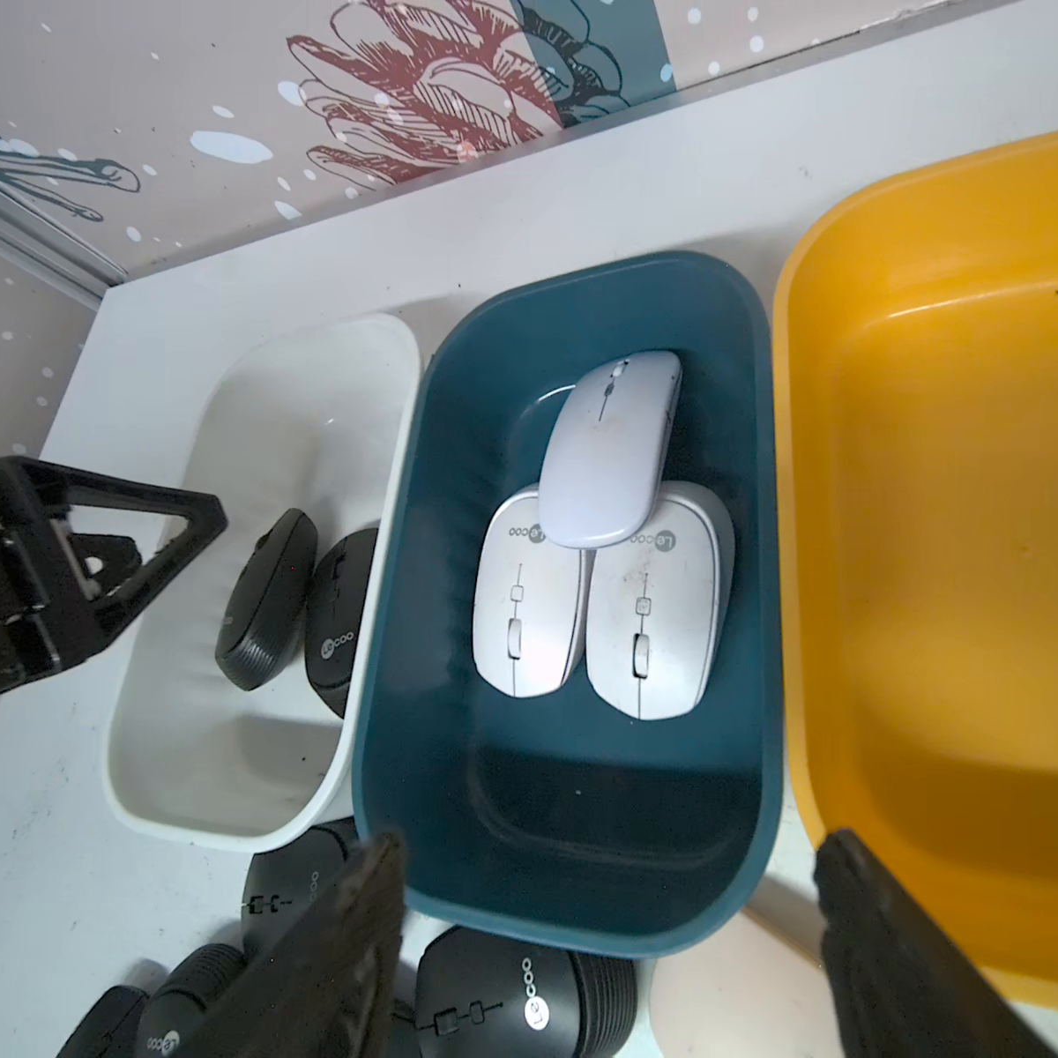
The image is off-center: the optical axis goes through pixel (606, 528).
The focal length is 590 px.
Estimate the offset from the camera to the white mouse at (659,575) in centimeters, expressed along x right, y down, z forward.
=> (2.0, 2.0, 24.6)
